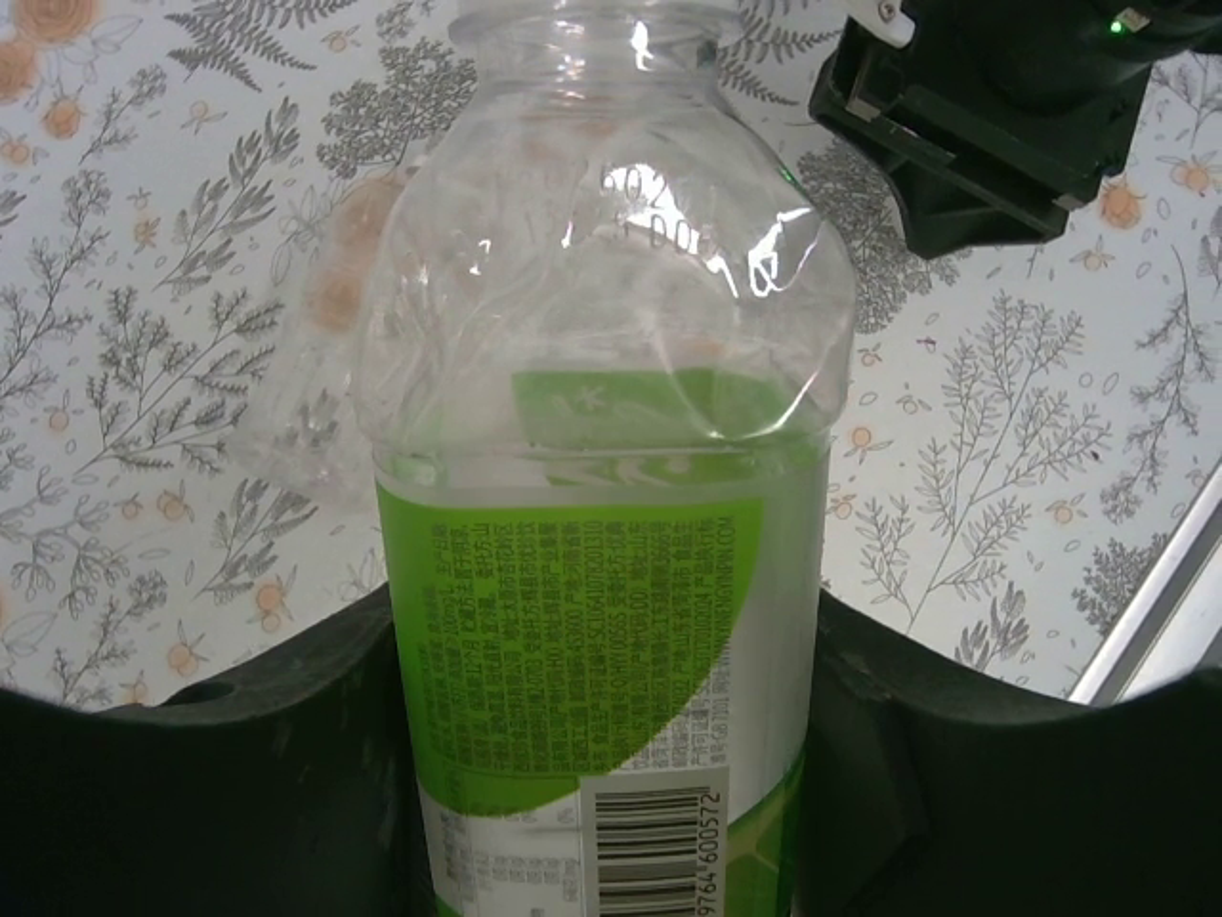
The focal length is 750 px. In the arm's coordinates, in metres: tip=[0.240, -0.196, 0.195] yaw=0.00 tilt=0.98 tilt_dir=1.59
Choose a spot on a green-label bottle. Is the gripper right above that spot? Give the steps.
Green-label bottle: at (602, 575)
Where the gripper would land: (610, 554)
Error right in the image ~ 0.002 m
Error up in the image ~ -0.001 m
Image right, in the arm's axes = (cos(yaw), sin(yaw)) = (cos(0.00), sin(0.00)) = (1.000, 0.000)
Image up, in the arm's axes = (-sin(yaw), cos(yaw)) = (0.000, 1.000)
Move = error right * image right + error up * image up = 0.002 * (1.000, 0.000) + (-0.001) * (0.000, 1.000) = (0.002, -0.001) m
Goal = tip + move = (0.240, -0.196) + (0.002, -0.001) = (0.242, -0.197) m
Distance to move = sqrt(0.002**2 + (-0.001)**2) = 0.002 m
Lined up (within 0.02 m)? 0.002 < 0.02, so yes
